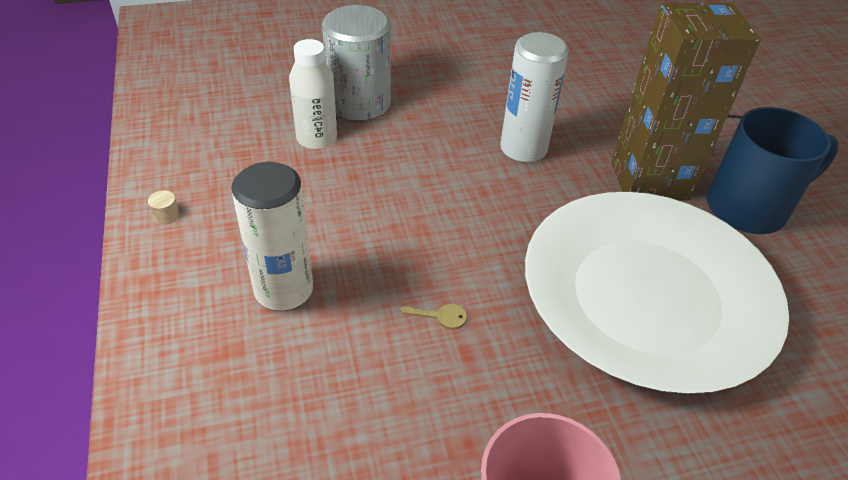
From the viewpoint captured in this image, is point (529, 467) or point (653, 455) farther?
point (653, 455)

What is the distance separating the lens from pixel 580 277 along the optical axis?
2.155 feet

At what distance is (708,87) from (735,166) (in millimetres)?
94

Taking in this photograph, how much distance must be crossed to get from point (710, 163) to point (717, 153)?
22 mm

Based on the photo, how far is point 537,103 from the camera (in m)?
0.711

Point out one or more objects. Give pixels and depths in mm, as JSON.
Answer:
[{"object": "plate", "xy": [657, 292], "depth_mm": 648}, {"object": "box", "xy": [682, 97], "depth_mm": 641}]

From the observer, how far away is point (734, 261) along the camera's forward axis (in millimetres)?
664

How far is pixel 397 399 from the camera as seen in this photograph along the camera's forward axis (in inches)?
22.25

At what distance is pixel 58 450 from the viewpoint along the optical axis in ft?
3.955

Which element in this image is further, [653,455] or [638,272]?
[638,272]

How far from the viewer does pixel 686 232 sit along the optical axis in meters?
0.691

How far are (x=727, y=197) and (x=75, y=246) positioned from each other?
1346 mm

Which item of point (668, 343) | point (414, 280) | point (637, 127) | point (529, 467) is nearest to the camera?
point (529, 467)

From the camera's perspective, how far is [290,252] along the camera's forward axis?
0.568 metres

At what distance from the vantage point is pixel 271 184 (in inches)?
21.14

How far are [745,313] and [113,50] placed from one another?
1.964 meters

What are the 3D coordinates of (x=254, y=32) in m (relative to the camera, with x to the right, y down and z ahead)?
(-0.227, -0.277, 0.936)

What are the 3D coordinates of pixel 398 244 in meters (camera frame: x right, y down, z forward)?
(-0.025, 0.004, 0.682)
